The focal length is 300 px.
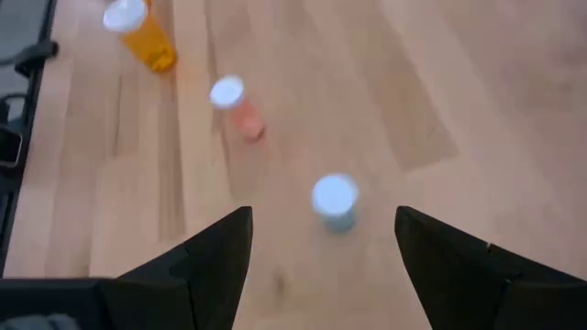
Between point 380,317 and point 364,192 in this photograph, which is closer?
point 380,317

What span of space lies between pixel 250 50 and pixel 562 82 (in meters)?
0.285

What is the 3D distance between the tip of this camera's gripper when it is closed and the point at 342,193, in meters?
0.071

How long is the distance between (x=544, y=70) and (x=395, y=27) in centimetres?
13.3

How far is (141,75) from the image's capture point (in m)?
0.343

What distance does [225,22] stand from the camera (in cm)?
34.9

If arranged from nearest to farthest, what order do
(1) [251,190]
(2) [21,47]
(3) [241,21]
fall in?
(1) [251,190] < (3) [241,21] < (2) [21,47]

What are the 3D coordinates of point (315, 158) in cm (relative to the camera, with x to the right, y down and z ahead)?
(1.7, -0.7, 25.8)

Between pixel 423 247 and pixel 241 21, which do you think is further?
pixel 241 21

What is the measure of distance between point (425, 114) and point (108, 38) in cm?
39.5

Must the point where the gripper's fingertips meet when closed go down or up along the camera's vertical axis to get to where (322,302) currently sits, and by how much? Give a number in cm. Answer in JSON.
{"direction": "down", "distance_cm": 7.9}

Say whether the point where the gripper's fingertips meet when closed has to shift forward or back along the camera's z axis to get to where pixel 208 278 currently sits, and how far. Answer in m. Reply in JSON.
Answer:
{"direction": "back", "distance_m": 0.043}

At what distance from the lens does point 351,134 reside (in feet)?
0.854

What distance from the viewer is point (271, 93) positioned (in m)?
0.295

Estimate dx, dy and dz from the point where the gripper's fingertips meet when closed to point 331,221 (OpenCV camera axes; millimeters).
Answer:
(15, 21, 103)

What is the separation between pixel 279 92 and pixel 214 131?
0.075 m

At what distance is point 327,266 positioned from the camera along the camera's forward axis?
0.222 metres

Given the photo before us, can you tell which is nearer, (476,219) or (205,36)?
(476,219)

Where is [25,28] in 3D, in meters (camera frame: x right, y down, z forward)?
(-0.390, -0.199, 0.427)

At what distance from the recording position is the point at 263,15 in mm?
341

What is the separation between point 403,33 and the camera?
29.1 cm

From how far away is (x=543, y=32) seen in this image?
26.1 cm

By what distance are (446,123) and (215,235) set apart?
0.229m

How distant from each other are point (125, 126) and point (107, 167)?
0.154 ft

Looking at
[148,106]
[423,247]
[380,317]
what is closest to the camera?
[423,247]

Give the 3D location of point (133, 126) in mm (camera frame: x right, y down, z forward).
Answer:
(-172, -43, 315)

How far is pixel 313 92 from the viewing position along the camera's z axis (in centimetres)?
28.6
